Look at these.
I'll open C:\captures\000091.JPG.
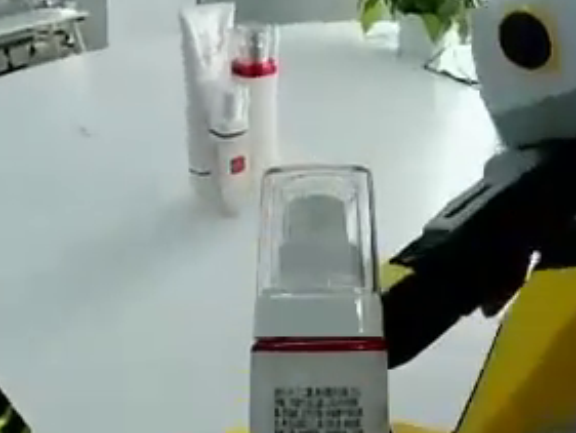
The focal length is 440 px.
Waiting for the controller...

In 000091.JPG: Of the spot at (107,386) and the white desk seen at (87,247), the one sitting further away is the white desk seen at (87,247).
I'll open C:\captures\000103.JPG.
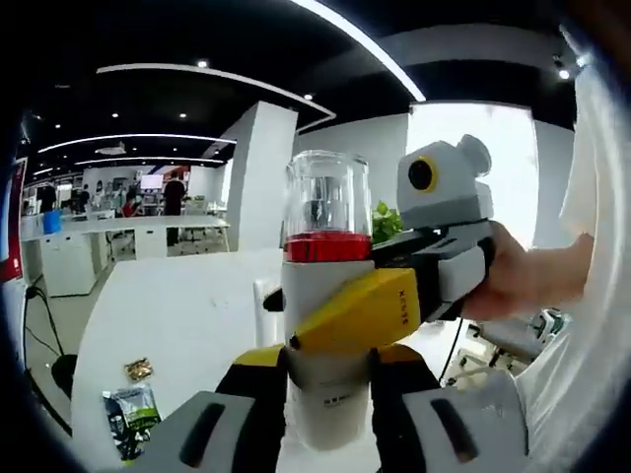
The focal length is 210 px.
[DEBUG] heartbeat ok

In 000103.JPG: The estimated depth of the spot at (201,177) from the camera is 4.86 m.
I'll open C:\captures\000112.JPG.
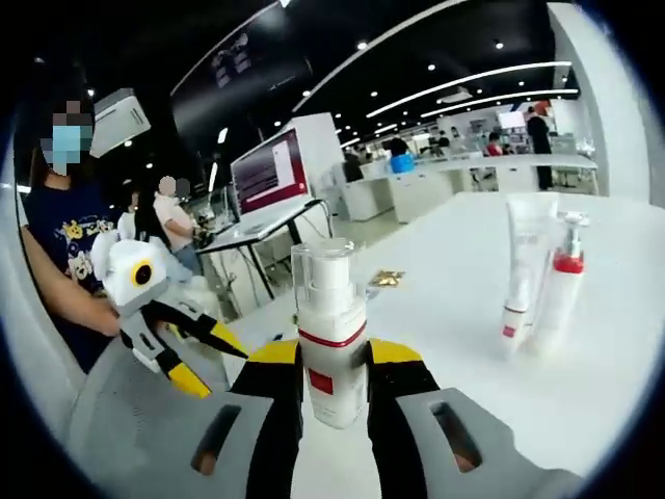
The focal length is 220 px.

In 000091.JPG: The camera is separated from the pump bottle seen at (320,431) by 0.07 m.
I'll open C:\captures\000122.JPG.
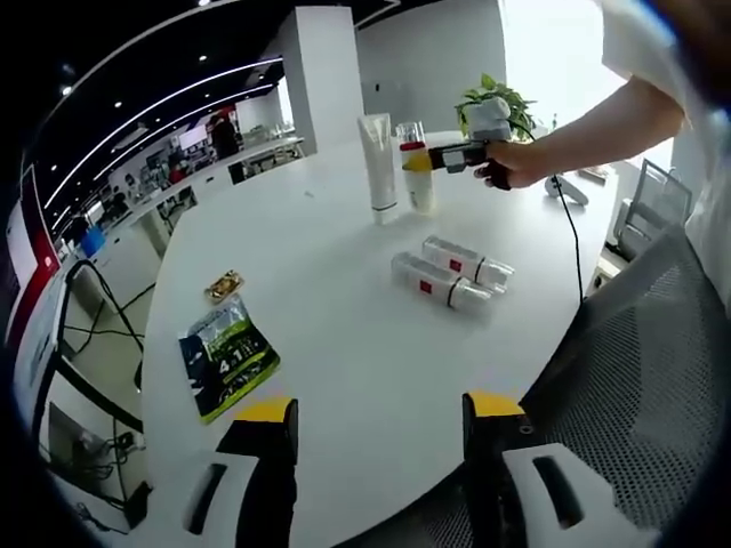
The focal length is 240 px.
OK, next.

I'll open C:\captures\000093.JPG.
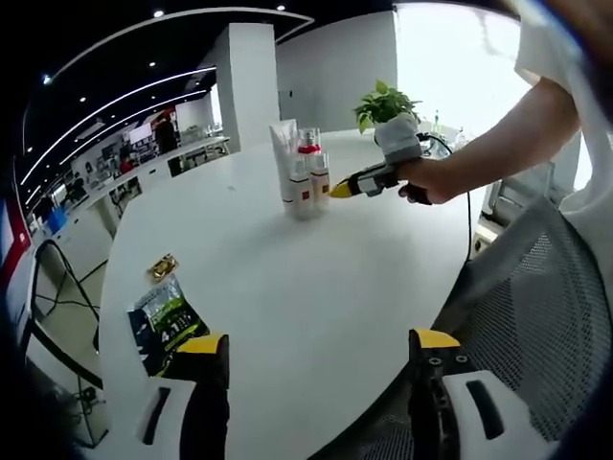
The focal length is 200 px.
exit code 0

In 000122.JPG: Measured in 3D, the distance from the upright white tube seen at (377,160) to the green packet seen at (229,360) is 0.33 m.
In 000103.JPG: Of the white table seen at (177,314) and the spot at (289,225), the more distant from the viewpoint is the white table seen at (177,314).
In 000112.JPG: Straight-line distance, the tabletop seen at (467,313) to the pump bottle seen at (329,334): 0.29 m.
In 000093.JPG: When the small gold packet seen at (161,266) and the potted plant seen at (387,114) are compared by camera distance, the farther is the potted plant.
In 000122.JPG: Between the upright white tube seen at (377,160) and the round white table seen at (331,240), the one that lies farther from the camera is the round white table.
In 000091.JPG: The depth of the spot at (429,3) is 0.96 m.
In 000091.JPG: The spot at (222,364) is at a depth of 0.26 m.
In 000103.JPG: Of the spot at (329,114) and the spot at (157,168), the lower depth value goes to the spot at (329,114).
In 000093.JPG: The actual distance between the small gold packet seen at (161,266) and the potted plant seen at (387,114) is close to 1.13 m.
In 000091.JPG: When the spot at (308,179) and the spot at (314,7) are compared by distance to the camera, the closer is the spot at (308,179).
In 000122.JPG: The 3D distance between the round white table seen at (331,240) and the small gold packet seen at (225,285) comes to 0.19 m.
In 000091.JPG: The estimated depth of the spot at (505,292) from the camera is 0.14 m.
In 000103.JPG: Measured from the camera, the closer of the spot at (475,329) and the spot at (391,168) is the spot at (475,329).
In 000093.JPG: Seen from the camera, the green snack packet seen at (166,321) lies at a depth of 0.20 m.
